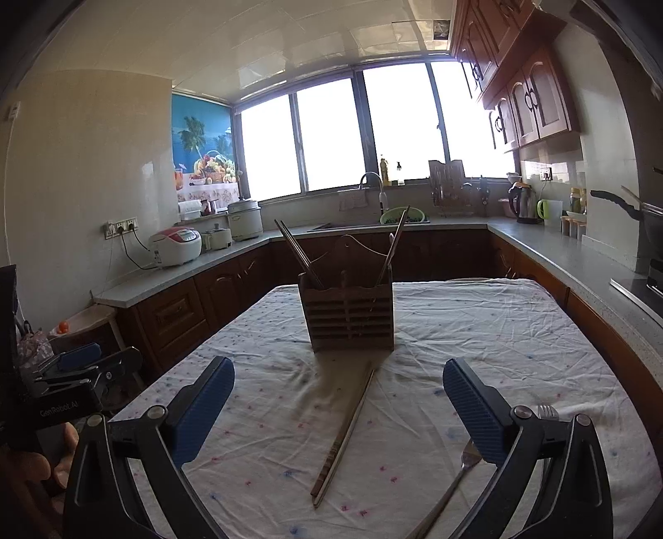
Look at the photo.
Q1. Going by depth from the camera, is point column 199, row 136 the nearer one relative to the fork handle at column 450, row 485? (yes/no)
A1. no

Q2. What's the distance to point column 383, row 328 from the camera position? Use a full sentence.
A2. From the lens, point column 383, row 328 is about 40.0 cm away.

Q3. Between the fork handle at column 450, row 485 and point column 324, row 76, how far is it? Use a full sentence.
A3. Taking depth into account, point column 324, row 76 and the fork handle at column 450, row 485 are 268.7 cm apart.

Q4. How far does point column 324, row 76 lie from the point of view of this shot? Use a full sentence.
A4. The z-distance from the camera to point column 324, row 76 is 179.4 cm.

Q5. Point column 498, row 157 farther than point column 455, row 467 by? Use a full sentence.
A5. The extra depth of point column 498, row 157 over point column 455, row 467 is 141.6 cm.

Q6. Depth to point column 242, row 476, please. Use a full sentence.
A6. In camera coordinates, point column 242, row 476 has a depth of 20.2 cm.

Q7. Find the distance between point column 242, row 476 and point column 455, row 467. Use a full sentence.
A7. Point column 455, row 467 lies at a distance from point column 242, row 476 of about 22.1 cm.

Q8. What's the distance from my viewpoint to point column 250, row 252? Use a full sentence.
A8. Looking through the camera, point column 250, row 252 is about 154.3 cm away.

